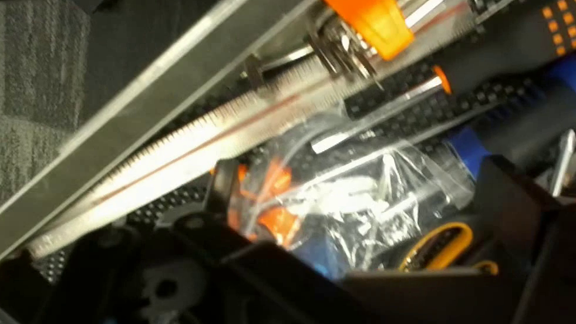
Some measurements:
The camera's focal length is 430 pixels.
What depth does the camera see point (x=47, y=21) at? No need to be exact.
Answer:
1057 mm
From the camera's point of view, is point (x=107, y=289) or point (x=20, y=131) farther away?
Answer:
Point (x=20, y=131)
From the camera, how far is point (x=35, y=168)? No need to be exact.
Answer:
1210 mm
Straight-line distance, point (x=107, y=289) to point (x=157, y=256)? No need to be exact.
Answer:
16 mm
